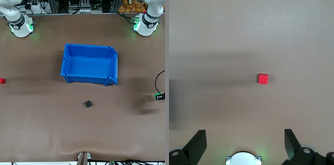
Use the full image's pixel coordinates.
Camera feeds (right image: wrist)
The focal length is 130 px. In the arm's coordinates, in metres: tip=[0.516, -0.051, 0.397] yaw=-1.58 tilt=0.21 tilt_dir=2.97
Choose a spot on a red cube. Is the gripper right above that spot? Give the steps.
Red cube: pixel (262, 78)
Where the gripper would land: (253, 66)
Offset right in the image ≈ 0.035 m
Offset up in the image ≈ -0.044 m
Image right, in the arm's axes = (cos(yaw), sin(yaw)) = (cos(-1.58), sin(-1.58)) = (-0.009, -1.000)
Image up, in the arm's axes = (-sin(yaw), cos(yaw)) = (1.000, -0.009)
Move = offset right × image right + offset up × image up = 0.035 × (-0.009, -1.000) + (-0.044) × (1.000, -0.009) = (-0.044, -0.035) m
New position = tip + move = (0.516, -0.051) + (-0.044, -0.035) = (0.472, -0.086) m
Distance to move = √((-0.044)² + (-0.035)²) = 0.056 m
Lined up (within 0.02 m)? 0.056 ≥ 0.02, so no
